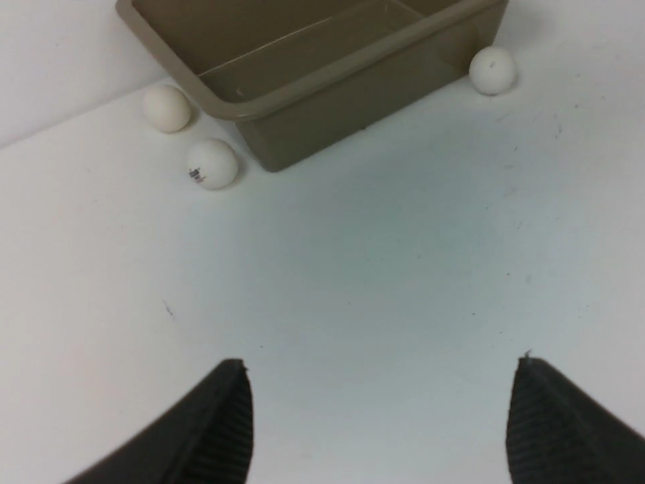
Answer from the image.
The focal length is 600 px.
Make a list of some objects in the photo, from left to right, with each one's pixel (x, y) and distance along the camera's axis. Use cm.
1. white ball: [166, 107], 51.7 cm
2. white ball: [212, 164], 46.6 cm
3. brown plastic bin: [295, 78], 57.6 cm
4. white ball: [493, 70], 51.5 cm

